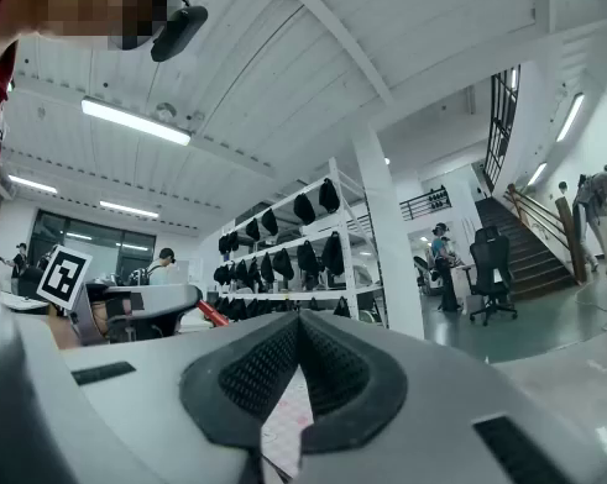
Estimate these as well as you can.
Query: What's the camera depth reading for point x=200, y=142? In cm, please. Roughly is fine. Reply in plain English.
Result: Roughly 195 cm.
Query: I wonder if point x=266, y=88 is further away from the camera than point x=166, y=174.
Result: no
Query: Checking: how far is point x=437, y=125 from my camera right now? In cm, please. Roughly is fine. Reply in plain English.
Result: 413 cm or so.
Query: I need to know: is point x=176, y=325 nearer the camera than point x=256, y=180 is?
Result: yes
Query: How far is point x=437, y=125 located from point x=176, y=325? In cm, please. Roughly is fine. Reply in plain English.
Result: Looks like 661 cm.
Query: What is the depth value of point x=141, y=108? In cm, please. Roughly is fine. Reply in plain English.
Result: Maybe 133 cm.
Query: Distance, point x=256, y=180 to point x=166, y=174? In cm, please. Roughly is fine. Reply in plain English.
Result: Around 158 cm.
